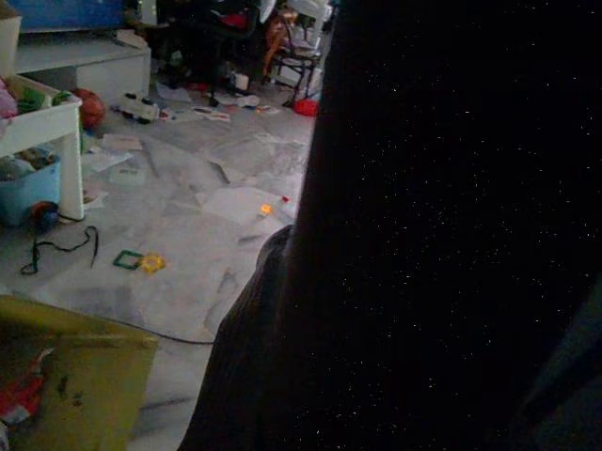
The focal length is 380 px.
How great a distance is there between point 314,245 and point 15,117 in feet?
3.604

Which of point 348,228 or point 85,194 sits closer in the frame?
point 348,228

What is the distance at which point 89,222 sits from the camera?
4.072 ft

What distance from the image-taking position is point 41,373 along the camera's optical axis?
1.784ft

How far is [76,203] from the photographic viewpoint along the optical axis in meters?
1.199

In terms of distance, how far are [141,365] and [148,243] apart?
725 millimetres

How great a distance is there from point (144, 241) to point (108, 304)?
0.897 feet

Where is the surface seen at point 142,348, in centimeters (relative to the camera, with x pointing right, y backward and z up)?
(-23.5, -57.3, -18.8)

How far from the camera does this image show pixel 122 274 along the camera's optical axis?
3.619 ft

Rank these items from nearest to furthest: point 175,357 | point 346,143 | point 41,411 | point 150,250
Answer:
point 346,143
point 41,411
point 175,357
point 150,250

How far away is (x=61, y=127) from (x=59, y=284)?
0.420 m

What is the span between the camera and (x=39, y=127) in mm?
964

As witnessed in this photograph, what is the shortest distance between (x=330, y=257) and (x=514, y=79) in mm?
32

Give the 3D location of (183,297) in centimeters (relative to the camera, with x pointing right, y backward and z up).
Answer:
(-33.2, -109.7, -21.4)

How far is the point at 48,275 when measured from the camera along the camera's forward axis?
1.033m

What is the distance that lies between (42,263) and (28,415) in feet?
2.155

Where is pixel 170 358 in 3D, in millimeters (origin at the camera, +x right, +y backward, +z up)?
(-316, -936, -332)

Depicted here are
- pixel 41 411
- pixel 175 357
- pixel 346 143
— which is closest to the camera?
pixel 346 143

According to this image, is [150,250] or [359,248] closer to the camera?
[359,248]

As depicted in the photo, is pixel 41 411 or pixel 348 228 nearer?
pixel 348 228

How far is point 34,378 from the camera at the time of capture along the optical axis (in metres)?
0.541

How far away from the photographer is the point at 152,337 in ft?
1.915

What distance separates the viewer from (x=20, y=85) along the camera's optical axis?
997 millimetres
